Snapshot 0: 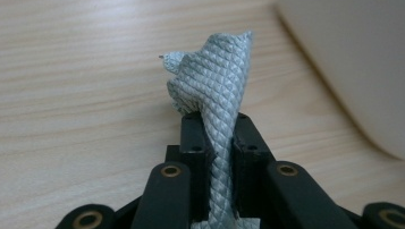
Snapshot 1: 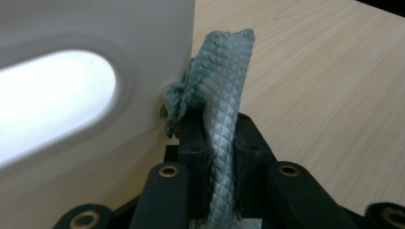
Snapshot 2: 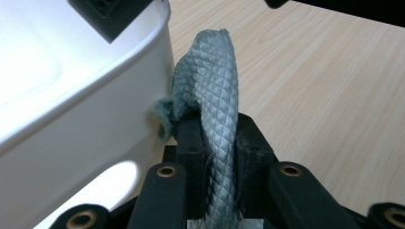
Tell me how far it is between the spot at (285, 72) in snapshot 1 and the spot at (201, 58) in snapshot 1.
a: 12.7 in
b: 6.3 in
b
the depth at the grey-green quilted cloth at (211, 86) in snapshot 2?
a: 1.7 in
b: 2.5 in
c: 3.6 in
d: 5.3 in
c
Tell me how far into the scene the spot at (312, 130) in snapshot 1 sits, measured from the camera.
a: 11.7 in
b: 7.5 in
b
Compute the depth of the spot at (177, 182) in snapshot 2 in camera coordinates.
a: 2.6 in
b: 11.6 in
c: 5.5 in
a
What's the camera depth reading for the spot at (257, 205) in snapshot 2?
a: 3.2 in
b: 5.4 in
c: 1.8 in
a
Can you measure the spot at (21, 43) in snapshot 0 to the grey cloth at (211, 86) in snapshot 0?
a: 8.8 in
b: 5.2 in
b
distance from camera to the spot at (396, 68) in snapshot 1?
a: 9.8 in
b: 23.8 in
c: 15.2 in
a
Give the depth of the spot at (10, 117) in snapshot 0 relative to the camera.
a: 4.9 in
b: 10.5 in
a
